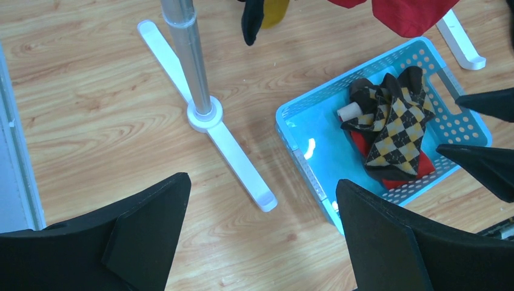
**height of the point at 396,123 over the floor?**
3.6 in

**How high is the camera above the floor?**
17.2 in

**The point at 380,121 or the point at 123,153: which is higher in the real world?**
the point at 380,121

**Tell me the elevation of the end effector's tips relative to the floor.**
11.3 in

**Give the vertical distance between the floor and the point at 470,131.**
2.7 in

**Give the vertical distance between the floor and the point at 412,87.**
2.1 in

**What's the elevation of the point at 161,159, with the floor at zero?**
0.0 in

